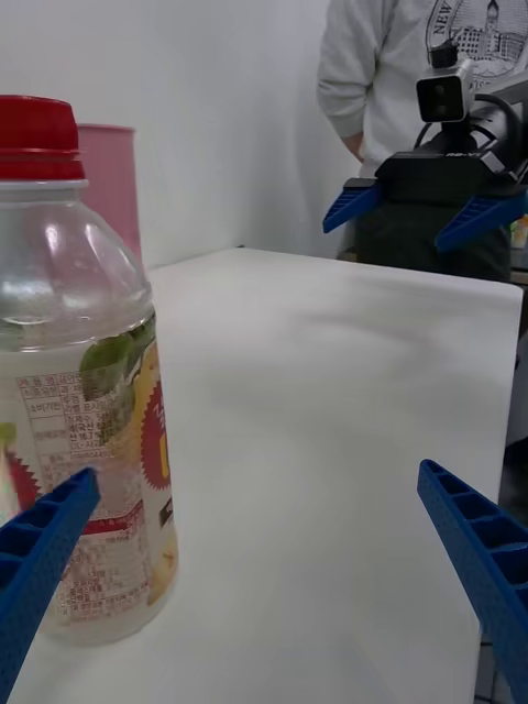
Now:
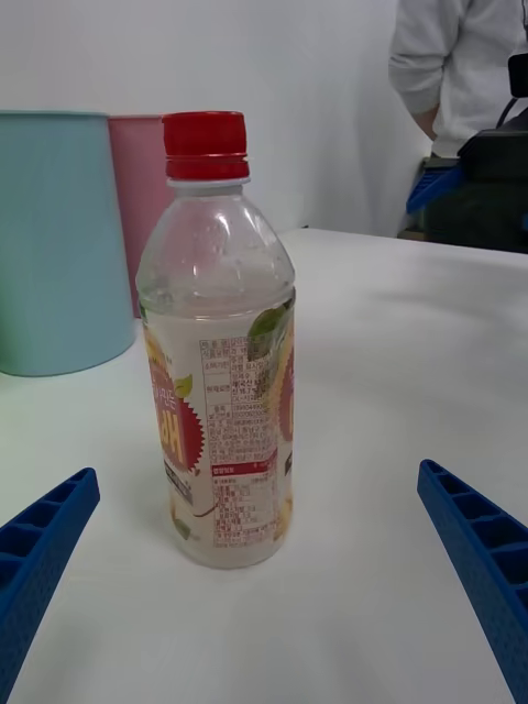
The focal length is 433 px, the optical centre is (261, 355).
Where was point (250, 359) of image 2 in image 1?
[87, 398]
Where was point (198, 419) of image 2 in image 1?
[30, 472]
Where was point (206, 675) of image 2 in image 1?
out of view
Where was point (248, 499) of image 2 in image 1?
[107, 562]
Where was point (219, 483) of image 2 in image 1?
hidden
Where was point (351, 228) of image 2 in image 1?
[287, 248]
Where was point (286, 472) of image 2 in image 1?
[163, 523]
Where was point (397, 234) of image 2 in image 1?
[336, 256]
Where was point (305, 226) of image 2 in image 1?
[239, 246]
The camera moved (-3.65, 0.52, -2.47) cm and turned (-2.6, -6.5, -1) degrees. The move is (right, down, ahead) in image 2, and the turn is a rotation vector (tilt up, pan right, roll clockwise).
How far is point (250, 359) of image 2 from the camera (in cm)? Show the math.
Same point in image 1: (87, 398)
Lens distortion: small
Corrected for the turn = (87, 398) rotated by (2.6, 6.5, 1) degrees = (142, 374)
Parallax in x = 142 - 250 = -108 px
Pixels from centre = 142 - 261 = -119 px
Depth = (focal length * move right - pixels from centre * move ahead) / parallax = (433 * (-3.65) - (-119) * (-2.47)) / (-108) = (-1580.45 - 293.93) / (-108) = -1874.38 / (-108) = 17.4 cm
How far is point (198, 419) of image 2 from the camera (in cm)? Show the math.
Same point in image 1: (30, 472)
Lens distortion: small
Corrected for the turn = (30, 472) rotated by (2.6, 6.5, 1) degrees = (90, 442)
Parallax in x = 90 - 198 = -108 px
Pixels from centre = 90 - 261 = -171 px
Depth = (focal length * move right - pixels from centre * move ahead) / parallax = (433 * (-3.65) - (-171) * (-2.47)) / (-108) = (-1580.45 - 422.37) / (-108) = -2002.82 / (-108) = 18.5 cm
